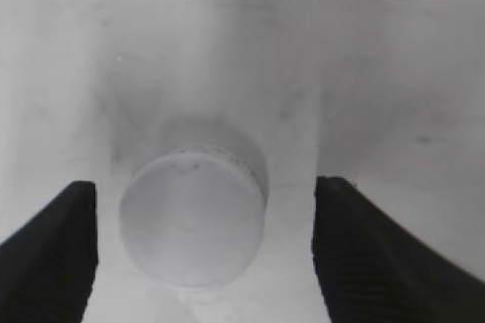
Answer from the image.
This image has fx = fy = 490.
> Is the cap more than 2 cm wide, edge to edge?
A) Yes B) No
A
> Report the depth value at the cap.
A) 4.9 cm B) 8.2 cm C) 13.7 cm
C
